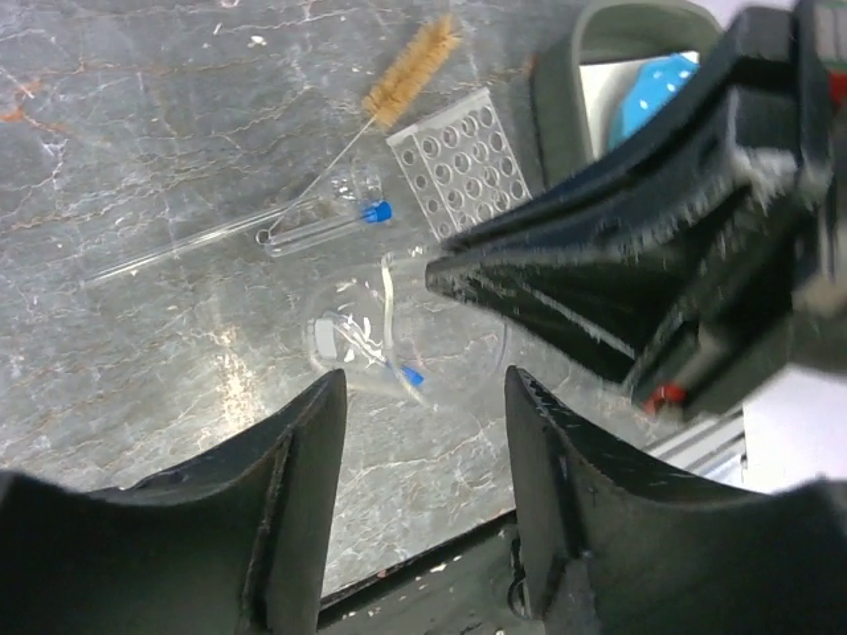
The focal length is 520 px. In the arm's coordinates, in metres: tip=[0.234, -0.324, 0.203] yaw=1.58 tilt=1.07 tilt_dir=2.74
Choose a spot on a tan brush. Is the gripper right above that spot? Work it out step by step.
Tan brush: at (428, 52)
Spot straight below the gripper: (236, 367)
Offset right in the image ≈ 0.112 m
Offset up in the image ≈ 0.213 m
Image right, in the arm's axes = (cos(yaw), sin(yaw)) = (cos(1.58), sin(1.58)) = (-0.009, 1.000)
Image up, in the arm's axes = (-sin(yaw), cos(yaw)) = (-1.000, -0.009)
Move = offset right × image right + offset up × image up = 0.112 × (-0.009, 1.000) + 0.213 × (-1.000, -0.009) = (-0.214, 0.110) m
New position = tip + move = (0.234, -0.324) + (-0.214, 0.110) = (0.020, -0.214) m
Length of the move = √((-0.214)² + 0.110²) = 0.241 m
Lined up (within 0.02 m)? 0.241 ≥ 0.02, so no
